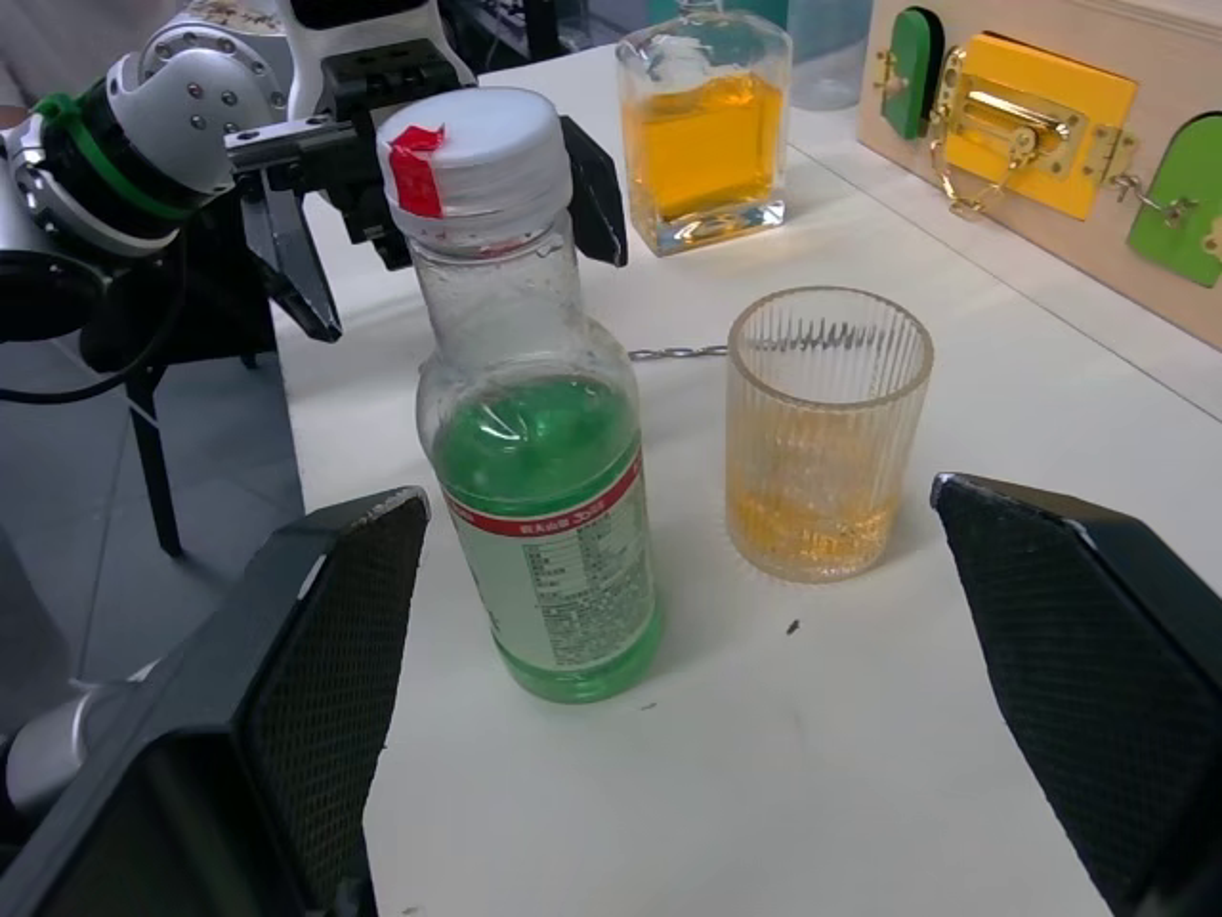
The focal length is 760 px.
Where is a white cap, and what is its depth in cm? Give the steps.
Position in the image: (472, 161)
Edge pixels: (384, 181), (563, 151)
Apparent size = sqrt((563 - 384)**2 + (181 - 151)**2) = 181 px
Physical size ~ 3.6 cm
Depth = focal length * physical size / apparent size = 760 * 3.6 / 181 = 15.1 cm
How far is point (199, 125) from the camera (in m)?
0.29
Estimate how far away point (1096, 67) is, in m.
0.38
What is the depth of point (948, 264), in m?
0.44
